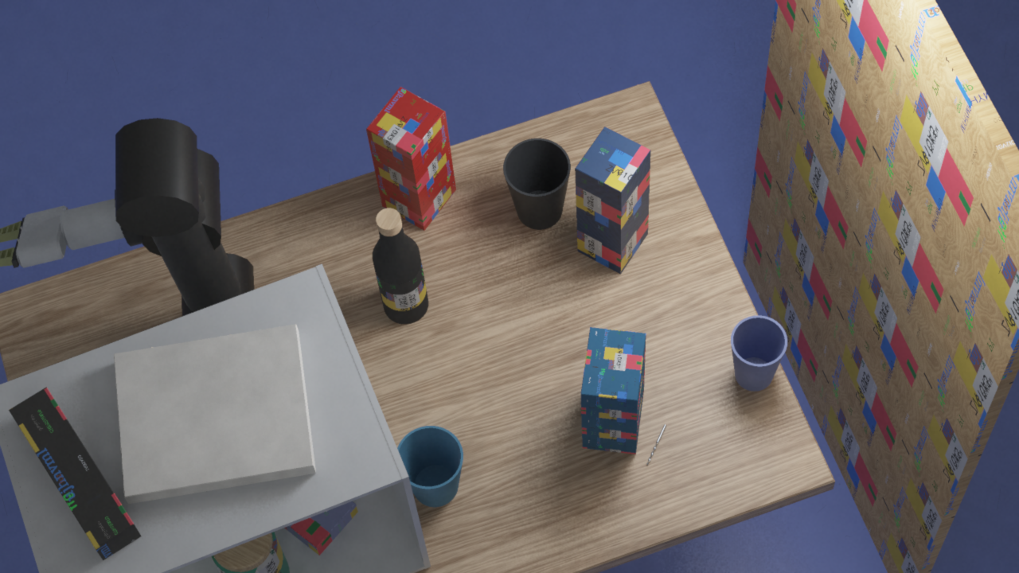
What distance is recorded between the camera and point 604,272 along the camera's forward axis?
2626mm

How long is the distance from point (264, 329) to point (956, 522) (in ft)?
4.55

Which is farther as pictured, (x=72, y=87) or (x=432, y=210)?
(x=72, y=87)

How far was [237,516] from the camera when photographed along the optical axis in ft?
7.13

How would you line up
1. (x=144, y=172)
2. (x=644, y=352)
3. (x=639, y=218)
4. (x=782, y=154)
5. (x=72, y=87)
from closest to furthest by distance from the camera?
(x=144, y=172), (x=644, y=352), (x=639, y=218), (x=782, y=154), (x=72, y=87)

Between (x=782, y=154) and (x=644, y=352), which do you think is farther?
(x=782, y=154)

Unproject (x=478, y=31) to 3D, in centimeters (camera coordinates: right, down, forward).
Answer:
(-5.8, -46.7, 363.7)

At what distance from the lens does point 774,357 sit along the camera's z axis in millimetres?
2521

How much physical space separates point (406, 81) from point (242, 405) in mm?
1479

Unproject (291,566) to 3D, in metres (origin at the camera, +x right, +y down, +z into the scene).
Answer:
(-0.268, 0.345, 2.452)

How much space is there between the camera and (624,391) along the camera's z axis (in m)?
2.36

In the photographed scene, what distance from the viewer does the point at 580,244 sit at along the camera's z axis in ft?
8.59

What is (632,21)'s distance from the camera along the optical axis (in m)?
3.63

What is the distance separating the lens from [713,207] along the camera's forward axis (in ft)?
11.31

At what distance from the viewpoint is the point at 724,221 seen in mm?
3434

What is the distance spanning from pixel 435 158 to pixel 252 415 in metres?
0.51

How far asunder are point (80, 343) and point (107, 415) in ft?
1.31
